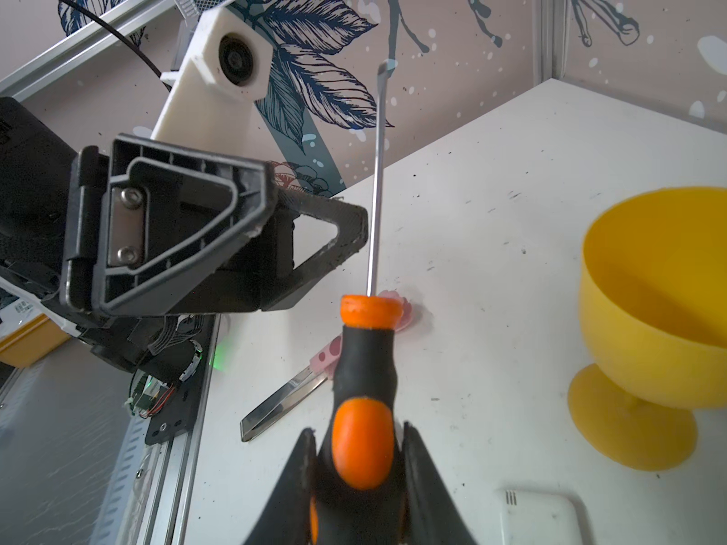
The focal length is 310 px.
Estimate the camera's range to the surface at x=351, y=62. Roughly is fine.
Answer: 54 centimeters
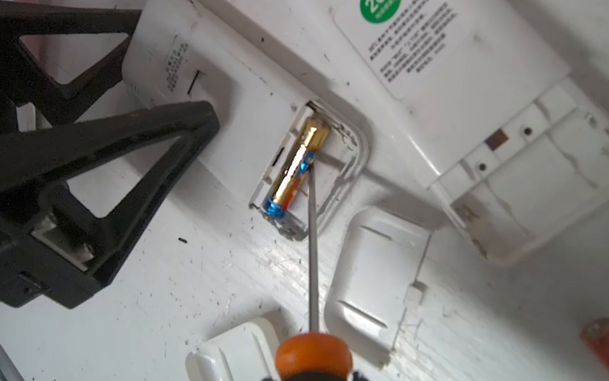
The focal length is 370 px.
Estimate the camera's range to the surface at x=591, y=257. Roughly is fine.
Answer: 12 centimeters
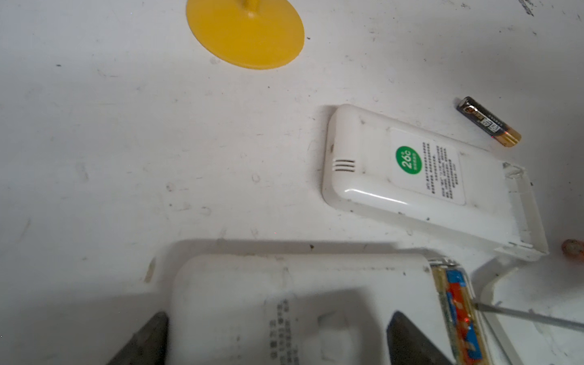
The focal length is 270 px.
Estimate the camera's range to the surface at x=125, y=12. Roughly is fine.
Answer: 14 centimeters
